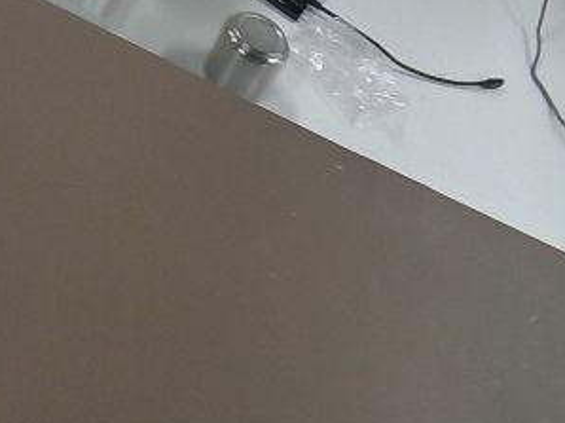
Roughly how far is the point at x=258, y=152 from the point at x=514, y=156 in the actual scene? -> about 17 inches
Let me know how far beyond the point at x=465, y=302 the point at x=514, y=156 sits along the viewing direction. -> about 11 inches
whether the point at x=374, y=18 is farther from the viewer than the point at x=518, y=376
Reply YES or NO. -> YES
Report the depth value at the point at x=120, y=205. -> about 19 inches
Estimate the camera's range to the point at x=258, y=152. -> about 22 inches
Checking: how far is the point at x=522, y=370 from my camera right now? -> about 24 inches
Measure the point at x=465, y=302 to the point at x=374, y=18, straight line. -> about 14 inches
